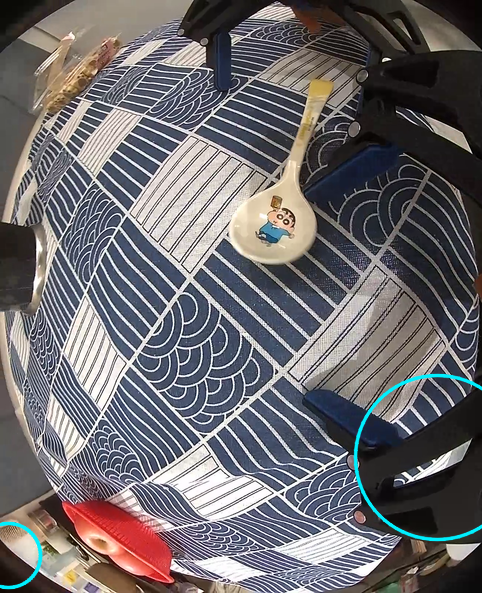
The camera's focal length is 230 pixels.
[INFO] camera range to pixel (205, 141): 12.8 cm
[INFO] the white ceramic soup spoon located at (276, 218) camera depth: 11.0 cm
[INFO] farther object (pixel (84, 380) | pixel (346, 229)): pixel (84, 380)
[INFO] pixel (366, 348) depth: 10.4 cm
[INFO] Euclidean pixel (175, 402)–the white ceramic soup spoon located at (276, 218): 12.6 cm
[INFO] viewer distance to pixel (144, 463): 14.3 cm
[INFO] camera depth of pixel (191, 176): 13.0 cm
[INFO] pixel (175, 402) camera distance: 13.4 cm
